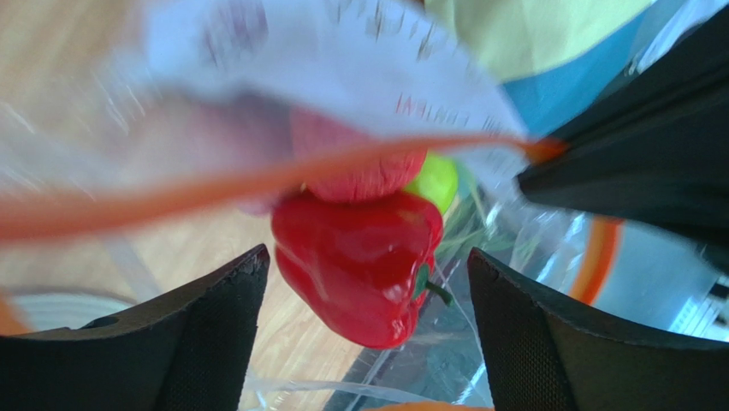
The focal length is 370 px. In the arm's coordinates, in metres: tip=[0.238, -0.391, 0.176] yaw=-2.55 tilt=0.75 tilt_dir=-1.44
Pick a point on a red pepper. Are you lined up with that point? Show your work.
Red pepper: at (355, 248)
Spot straight below the gripper: (358, 247)
Error right in the picture ≈ -0.001 m
Error up in the picture ≈ -0.002 m
Picture right, in the arm's axes = (cos(yaw), sin(yaw)) = (cos(-2.55), sin(-2.55)) = (-0.830, -0.558)
Picture up, in the arm's axes = (-sin(yaw), cos(yaw)) = (0.558, -0.830)
Move = error right × picture right + error up × picture up = -0.001 × (-0.830, -0.558) + (-0.002) × (0.558, -0.830) = (0.000, 0.002) m
Goal = tip + move = (0.238, -0.391) + (0.000, 0.002) = (0.238, -0.389) m
Distance to move = √(0.000² + 0.002²) = 0.002 m
Lined up (within 0.02 m)? 0.002 < 0.02, so yes
